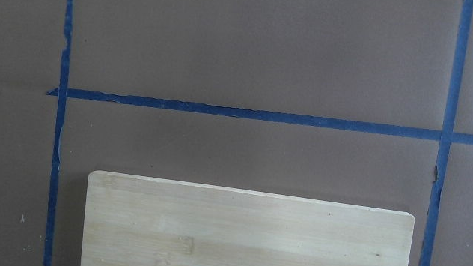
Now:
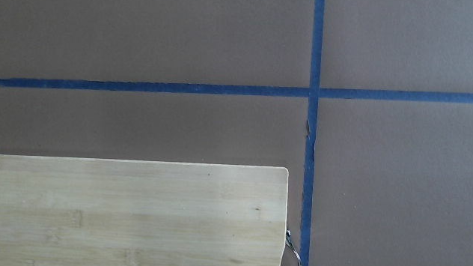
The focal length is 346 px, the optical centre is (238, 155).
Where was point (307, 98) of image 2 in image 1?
[438, 142]
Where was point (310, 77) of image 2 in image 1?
[444, 120]
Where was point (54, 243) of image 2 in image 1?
out of view
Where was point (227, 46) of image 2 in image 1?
[357, 81]
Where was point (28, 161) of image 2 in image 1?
[143, 183]
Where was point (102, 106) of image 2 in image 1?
[220, 132]
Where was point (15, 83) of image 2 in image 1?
[132, 101]
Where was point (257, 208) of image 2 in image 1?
[378, 254]
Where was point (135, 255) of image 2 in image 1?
out of view
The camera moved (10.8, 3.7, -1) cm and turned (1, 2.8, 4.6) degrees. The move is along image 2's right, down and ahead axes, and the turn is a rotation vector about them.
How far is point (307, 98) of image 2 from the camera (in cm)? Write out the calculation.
In image 1: (438, 142)
Lens distortion: small
Without the rotation = (438, 142) rotated by (-1, -2.8, -4.6) degrees = (415, 133)
Disparity in x = 415 − 307 = 108 px
Pixels from centre = 415 − 238 = 177 px
Depth = (focal length × move right − pixels from centre × move ahead) / disparity = (346 × 10.8 − 177 × (-1)) / 108 = (3736.8 − (-177)) / 108 = 3913.8 / 108 = 36.2 cm
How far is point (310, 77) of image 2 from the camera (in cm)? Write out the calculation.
In image 1: (444, 120)
Lens distortion: small
Without the rotation = (444, 120) rotated by (-1, -2.8, -4.6) degrees = (418, 112)
Disparity in x = 418 − 310 = 108 px
Pixels from centre = 418 − 238 = 180 px
Depth = (focal length × move right − pixels from centre × move ahead) / disparity = (346 × 10.8 − 180 × (-1)) / 108 = (3736.8 − (-180)) / 108 = 3916.8 / 108 = 36.3 cm
